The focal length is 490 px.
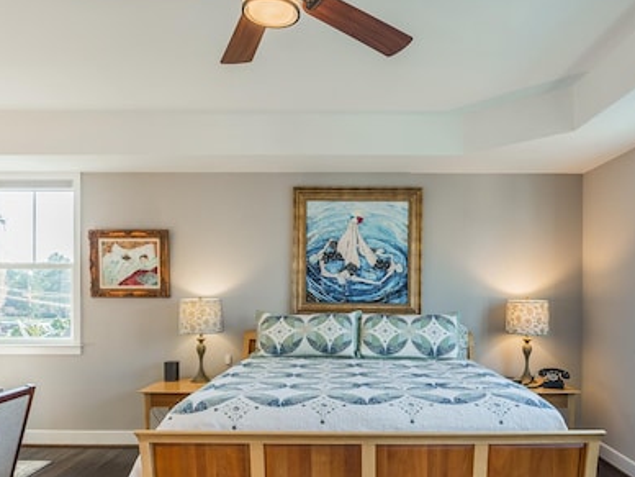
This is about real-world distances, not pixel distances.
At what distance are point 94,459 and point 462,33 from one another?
3.91 metres

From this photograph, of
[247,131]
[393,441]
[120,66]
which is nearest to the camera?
[393,441]

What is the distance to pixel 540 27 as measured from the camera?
243 centimetres

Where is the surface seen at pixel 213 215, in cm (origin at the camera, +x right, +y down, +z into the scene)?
(-90, -19, 428)

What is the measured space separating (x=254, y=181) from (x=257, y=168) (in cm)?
21

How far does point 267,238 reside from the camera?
4241 mm

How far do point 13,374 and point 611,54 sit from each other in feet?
16.4

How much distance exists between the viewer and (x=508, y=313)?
3.89 meters

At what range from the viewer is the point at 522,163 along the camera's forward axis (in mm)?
3891

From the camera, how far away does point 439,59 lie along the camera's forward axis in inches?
110

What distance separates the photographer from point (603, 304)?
3.77m

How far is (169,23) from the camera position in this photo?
97.5 inches

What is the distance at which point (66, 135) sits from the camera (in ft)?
12.3

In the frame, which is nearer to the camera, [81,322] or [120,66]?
[120,66]

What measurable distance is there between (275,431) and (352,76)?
2.10m

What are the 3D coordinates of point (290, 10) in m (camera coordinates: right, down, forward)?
(-0.09, -0.79, 1.78)

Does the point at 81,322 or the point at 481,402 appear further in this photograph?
the point at 81,322

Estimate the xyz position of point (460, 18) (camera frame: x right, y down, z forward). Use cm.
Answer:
(68, -103, 238)

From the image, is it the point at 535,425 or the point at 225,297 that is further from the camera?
the point at 225,297

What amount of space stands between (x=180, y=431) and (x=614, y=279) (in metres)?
3.31

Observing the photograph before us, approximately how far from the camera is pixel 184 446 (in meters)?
2.02

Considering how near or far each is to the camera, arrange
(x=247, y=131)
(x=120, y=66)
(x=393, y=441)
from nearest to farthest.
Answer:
1. (x=393, y=441)
2. (x=120, y=66)
3. (x=247, y=131)

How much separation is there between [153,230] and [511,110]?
118 inches
